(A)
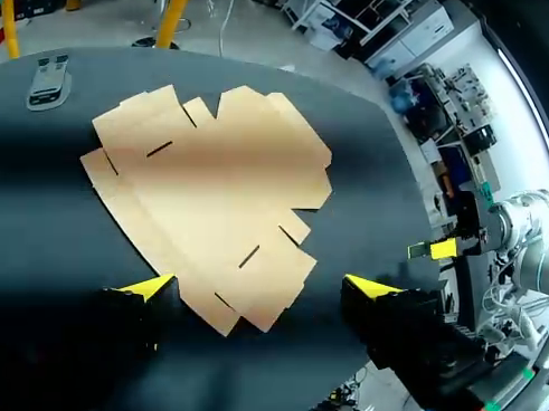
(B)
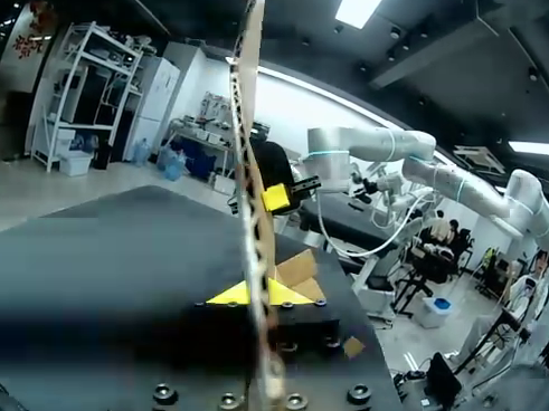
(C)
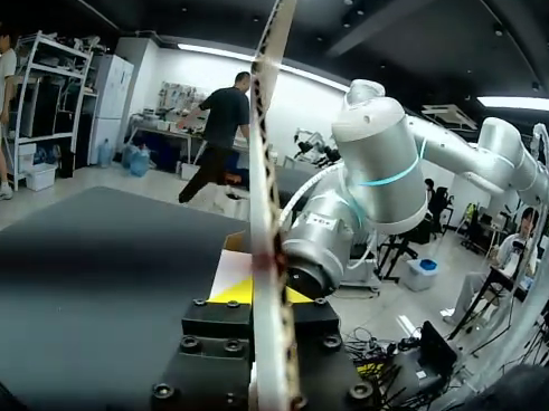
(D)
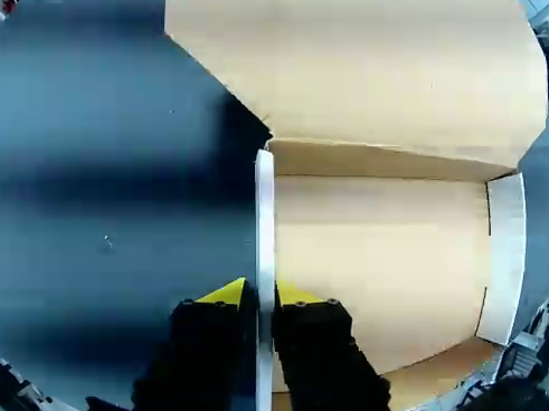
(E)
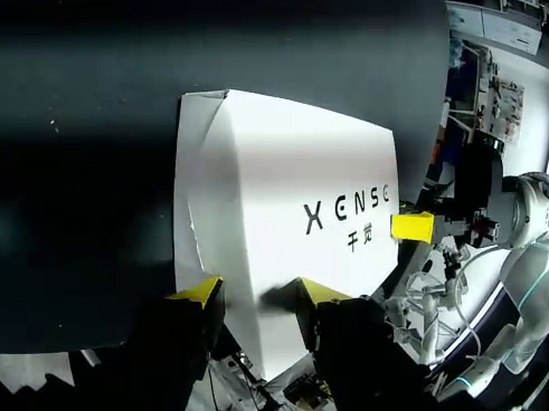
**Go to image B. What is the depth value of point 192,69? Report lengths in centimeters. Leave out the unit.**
416.1

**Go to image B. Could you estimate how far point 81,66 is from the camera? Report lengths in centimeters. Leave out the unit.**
168.2

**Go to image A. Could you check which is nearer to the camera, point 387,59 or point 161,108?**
point 161,108

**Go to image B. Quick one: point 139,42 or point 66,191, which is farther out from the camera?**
point 139,42

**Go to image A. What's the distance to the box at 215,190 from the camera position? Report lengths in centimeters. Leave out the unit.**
31.2

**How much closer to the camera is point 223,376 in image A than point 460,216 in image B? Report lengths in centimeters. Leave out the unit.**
468.1

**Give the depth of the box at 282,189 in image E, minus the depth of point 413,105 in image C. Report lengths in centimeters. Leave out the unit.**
-446.4

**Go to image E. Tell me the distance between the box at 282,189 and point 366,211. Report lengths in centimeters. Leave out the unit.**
8.3

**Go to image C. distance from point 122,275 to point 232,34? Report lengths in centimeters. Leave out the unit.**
488.6

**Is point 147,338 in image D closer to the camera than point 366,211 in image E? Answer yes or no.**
Yes.

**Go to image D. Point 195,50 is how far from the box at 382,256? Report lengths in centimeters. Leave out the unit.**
16.8

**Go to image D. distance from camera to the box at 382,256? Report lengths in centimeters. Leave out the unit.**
11.8

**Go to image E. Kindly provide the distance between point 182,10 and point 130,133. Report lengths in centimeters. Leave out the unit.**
7.4

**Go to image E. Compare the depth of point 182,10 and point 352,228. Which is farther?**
point 352,228

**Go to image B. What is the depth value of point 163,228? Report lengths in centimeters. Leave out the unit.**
49.0

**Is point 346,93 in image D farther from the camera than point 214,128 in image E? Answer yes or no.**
Yes.

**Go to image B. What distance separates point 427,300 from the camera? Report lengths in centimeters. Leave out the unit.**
201.9

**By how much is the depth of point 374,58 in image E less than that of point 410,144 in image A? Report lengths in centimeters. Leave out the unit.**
289.7

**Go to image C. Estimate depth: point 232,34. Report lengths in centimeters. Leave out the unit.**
369.5

